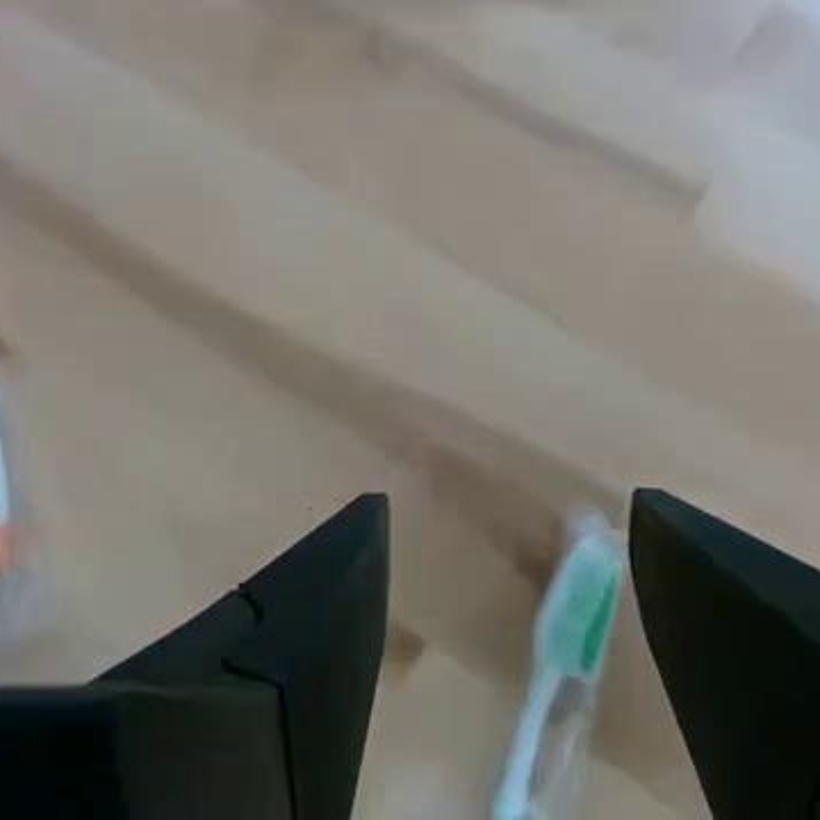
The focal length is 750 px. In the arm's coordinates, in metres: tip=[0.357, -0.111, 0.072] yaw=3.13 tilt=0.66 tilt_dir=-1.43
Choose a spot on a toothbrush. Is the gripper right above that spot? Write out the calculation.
Toothbrush: pixel (581, 600)
Spot straight below the gripper: (533, 574)
Gap right in the image ≈ 0.011 m
Gap up in the image ≈ -0.007 m
Image right, in the arm's axes = (cos(yaw), sin(yaw)) = (cos(3.13), sin(3.13)) = (-1.000, 0.012)
Image up, in the arm's axes = (-sin(yaw), cos(yaw)) = (-0.012, -1.000)
Move = gap right × image right + gap up × image up = 0.011 × (-1.000, 0.012) + (-0.007) × (-0.012, -1.000) = (-0.011, 0.007) m
New position = tip + move = (0.357, -0.111) + (-0.011, 0.007) = (0.346, -0.104) m
Length of the move = √((-0.011)² + 0.007²) = 0.013 m
Lined up (within 0.02 m)? 0.013 < 0.02, so yes
